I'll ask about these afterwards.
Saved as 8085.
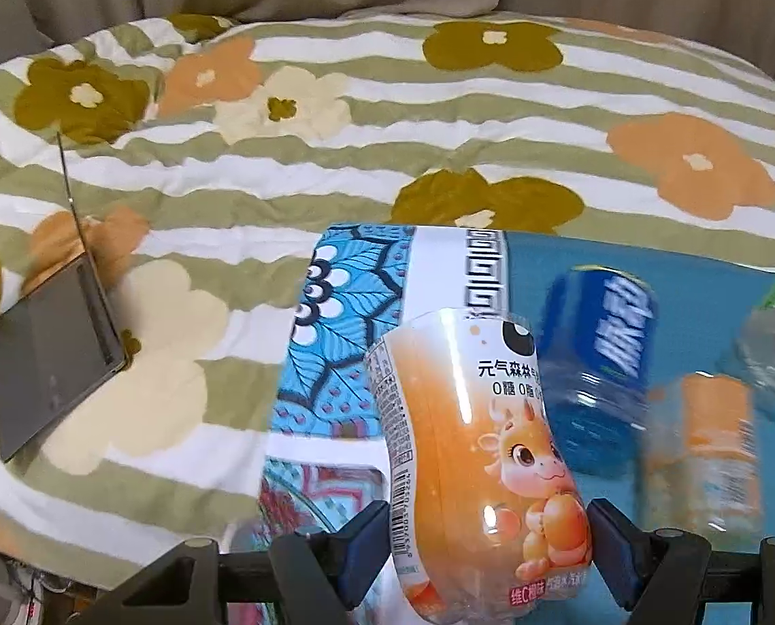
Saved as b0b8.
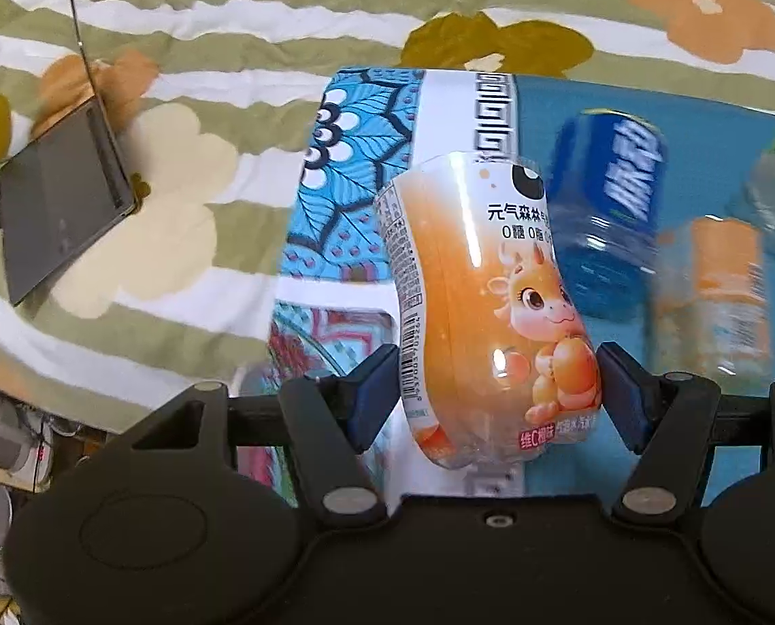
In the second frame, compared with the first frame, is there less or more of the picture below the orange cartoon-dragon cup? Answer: More
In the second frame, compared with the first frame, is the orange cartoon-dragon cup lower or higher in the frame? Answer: Higher
